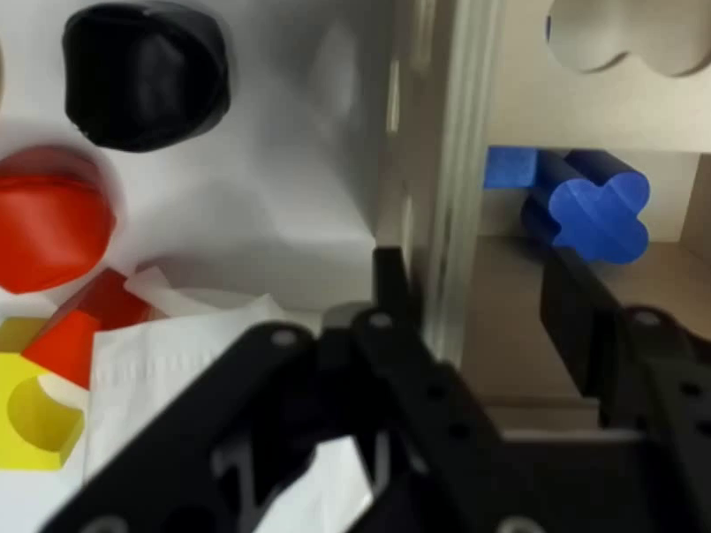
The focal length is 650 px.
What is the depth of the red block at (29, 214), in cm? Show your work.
Real size ≈ 4.6 cm
Edges: (28, 292), (30, 173)
Size in the image = √((30 - 28)² + (292 - 173)²) = 119 px
Depth = focal length · real size / size in the image = 650 · 4.6 / 119 = 25.1 cm
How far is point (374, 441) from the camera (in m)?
0.111
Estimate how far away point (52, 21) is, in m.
0.247
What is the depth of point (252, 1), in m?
0.247
